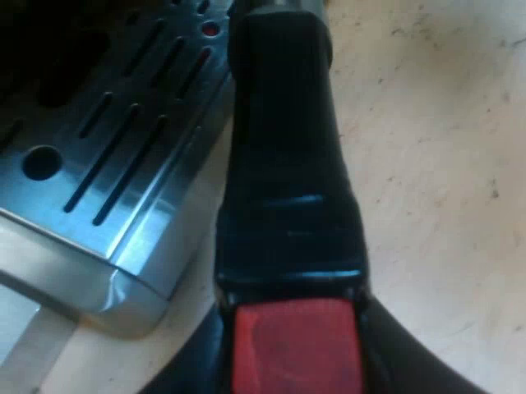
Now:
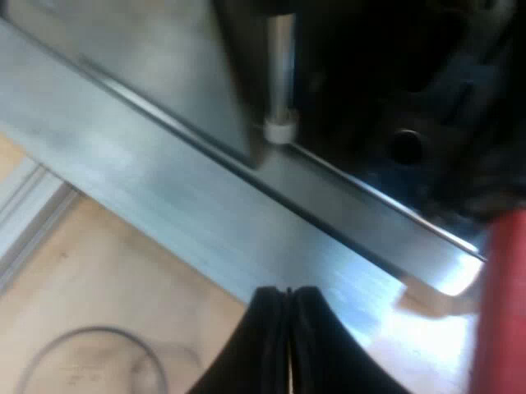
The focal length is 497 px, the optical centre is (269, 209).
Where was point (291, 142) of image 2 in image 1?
out of view
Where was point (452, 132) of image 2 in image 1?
[90, 143]
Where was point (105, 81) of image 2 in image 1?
out of view
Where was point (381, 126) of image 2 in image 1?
[17, 145]
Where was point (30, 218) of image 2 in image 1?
out of view
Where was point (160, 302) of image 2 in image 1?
out of view
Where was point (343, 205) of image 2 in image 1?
out of view
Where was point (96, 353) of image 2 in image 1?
out of view
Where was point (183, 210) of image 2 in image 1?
out of view
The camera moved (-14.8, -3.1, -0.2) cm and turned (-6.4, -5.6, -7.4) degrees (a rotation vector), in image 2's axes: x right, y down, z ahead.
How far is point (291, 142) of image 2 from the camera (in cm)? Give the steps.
In image 1: out of view, so can't triangulate
Depth ≈ 25.2 cm
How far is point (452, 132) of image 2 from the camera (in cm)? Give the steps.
In image 1: (90, 143)
Lens distortion: small
Without the rotation = (90, 143) rotated by (6.4, 5.6, 7.4) degrees = (153, 69)
Shift in x = 153 - 452 = -299 px
Pixels from centre = 153 - 269 = -116 px
Depth = (focal length * move right - pixels from centre * move ahead) / shift = (497 * (-14.8) - (-116) * (-0.2)) / (-299) = (-7355.6 - 23.2) / (-299) = -7378.8 / (-299) = 24.7 cm
